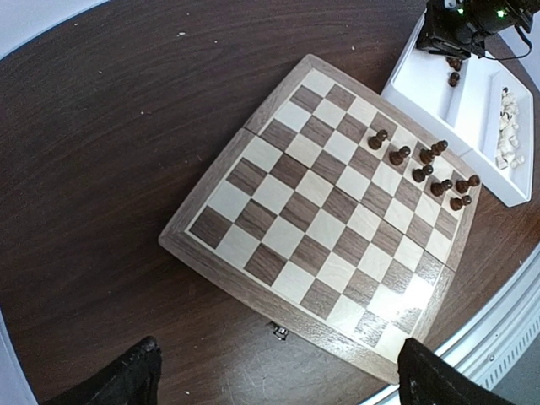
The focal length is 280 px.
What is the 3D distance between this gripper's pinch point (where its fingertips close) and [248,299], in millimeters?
158

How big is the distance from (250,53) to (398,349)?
15.69 inches

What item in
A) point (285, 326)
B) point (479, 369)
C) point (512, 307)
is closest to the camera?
point (285, 326)

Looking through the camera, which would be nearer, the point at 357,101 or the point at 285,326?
the point at 285,326

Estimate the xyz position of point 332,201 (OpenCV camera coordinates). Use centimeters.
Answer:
(5.4, -1.0, 27.8)

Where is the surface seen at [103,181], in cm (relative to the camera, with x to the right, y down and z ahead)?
(-19.6, -3.2, 27.6)

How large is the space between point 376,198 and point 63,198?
0.352 meters

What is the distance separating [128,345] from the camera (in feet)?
0.792

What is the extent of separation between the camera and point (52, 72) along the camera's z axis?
30.0 centimetres

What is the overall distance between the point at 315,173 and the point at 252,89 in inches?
5.40

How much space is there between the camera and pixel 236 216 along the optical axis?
262 millimetres

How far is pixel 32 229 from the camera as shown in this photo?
25.0 centimetres

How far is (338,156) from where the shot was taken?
0.290 m

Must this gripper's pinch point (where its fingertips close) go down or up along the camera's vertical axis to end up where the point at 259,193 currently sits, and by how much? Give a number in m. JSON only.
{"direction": "up", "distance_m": 0.069}

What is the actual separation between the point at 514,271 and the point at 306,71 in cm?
41.3

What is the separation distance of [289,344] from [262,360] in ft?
0.104

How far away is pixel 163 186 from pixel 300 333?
0.203 meters

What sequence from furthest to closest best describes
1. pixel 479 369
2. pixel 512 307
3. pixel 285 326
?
1. pixel 512 307
2. pixel 479 369
3. pixel 285 326

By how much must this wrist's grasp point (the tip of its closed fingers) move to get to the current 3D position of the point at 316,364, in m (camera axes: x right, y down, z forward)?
(0.039, 0.106, 0.169)

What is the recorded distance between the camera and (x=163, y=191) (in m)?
0.283

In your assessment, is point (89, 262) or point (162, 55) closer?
point (89, 262)

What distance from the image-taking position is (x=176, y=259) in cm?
26.9

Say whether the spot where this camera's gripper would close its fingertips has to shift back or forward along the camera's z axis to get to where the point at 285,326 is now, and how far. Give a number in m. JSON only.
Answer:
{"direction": "forward", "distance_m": 0.152}

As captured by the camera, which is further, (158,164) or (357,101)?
(357,101)

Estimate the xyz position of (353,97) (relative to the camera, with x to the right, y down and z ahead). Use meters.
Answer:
(0.089, -0.135, 0.313)

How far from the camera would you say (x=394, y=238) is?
277 millimetres

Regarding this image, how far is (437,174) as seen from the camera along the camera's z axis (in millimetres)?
305
